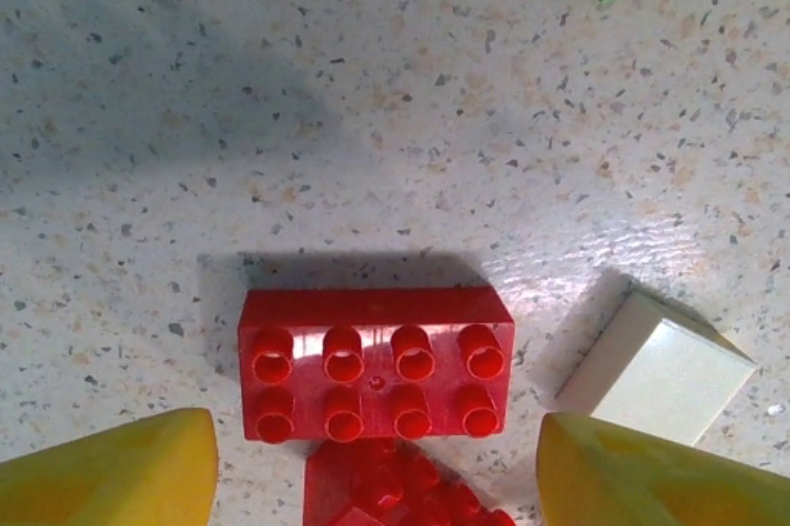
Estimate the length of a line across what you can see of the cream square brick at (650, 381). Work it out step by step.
Real size ~ 3.7 cm
Opposite edges: (595, 342), (710, 425)
Size in pixels = sqrt((710 - 595)**2 + (425 - 342)**2) = 142 px
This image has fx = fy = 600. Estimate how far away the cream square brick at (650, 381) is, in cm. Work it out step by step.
Distance from the camera = focal length * real size / size in pixels = 600 * 3.7 / 142 = 15.6 cm
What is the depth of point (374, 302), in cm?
14.6
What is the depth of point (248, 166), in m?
0.14
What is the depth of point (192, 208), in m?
0.14
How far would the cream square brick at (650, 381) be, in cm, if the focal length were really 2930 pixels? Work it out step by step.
Distance from the camera = focal length * real size / size in pixels = 2930 * 3.7 / 142 = 76.3 cm
